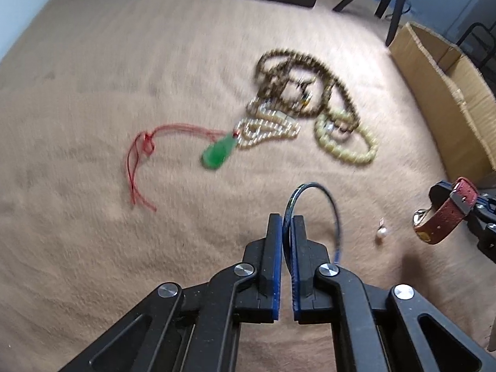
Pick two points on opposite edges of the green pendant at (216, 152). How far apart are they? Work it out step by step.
Physical size ≈ 3.3 cm
Edge pixels: (204, 166), (233, 136)
Apparent size = √((233 - 204)² + (166 - 136)²) = 42 px
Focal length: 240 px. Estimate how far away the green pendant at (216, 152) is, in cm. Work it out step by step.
Distance = focal length · physical size / apparent size = 240 · 3.3 / 42 = 18.9 cm
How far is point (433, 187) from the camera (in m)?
0.177
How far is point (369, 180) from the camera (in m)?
0.209
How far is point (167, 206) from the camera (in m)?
0.154
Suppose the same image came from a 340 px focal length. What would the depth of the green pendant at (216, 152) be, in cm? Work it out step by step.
Distance = focal length · physical size / apparent size = 340 · 3.3 / 42 = 26.7 cm
